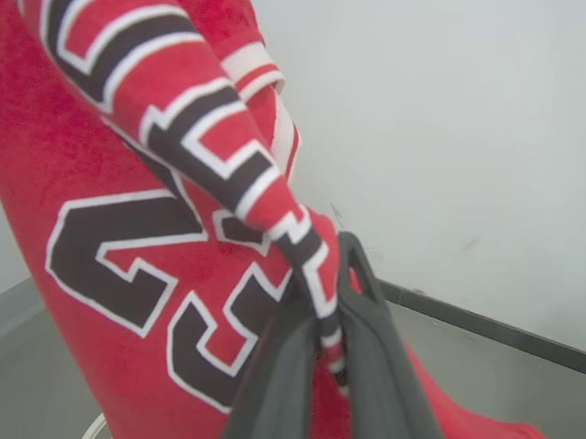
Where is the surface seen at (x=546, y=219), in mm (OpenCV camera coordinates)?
(359, -1, 533)

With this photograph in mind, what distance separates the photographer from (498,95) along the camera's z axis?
51.2 centimetres

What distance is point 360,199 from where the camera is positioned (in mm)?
673

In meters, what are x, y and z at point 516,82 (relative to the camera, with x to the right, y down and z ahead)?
(0.282, -0.173, 0.494)

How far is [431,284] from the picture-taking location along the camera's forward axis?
65.7cm

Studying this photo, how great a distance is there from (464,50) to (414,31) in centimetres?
7.1

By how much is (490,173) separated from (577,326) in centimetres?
27.1

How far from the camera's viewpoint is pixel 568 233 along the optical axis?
1.724ft

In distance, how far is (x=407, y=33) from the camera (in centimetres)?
54.0

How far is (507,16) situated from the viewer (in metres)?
0.473

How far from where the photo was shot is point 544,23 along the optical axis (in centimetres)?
45.7

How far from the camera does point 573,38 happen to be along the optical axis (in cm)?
44.8

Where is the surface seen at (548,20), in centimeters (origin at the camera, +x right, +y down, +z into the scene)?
(29.5, -23.0, 45.5)

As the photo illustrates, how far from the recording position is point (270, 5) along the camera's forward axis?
0.601 metres
